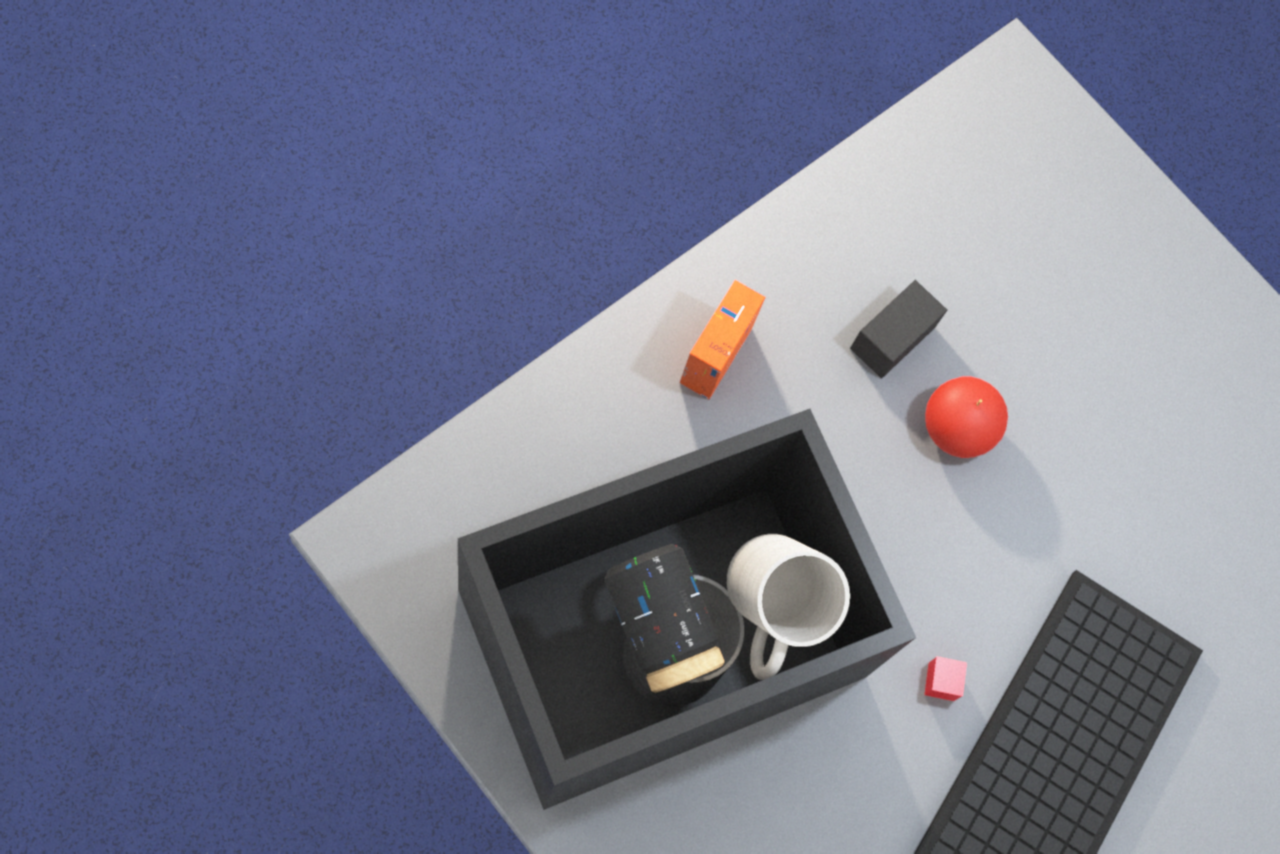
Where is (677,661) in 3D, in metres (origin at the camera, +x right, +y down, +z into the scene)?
(0.028, 0.176, 1.254)

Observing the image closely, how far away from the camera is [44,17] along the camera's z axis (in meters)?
2.28

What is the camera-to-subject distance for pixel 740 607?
1.31 metres

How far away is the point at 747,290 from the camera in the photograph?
1471 mm

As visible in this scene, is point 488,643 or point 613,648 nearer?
point 488,643

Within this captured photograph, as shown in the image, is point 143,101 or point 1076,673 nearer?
point 1076,673

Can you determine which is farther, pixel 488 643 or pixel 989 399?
pixel 989 399

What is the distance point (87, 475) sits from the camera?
2.08m

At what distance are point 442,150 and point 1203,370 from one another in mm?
1116

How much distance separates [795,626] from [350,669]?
884 millimetres

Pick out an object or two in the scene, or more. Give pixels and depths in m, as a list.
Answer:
- box [722,339]: 1.454 m
- mug [788,596]: 1.337 m

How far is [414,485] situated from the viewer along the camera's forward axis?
4.790ft

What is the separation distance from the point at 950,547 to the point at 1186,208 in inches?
17.03

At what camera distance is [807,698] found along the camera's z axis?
1.40 metres

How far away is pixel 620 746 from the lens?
48.64 inches

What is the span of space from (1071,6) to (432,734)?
4.593 feet

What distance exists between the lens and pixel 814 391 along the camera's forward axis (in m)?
1.53

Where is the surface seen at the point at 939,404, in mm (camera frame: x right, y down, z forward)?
(265, -20, 1477)
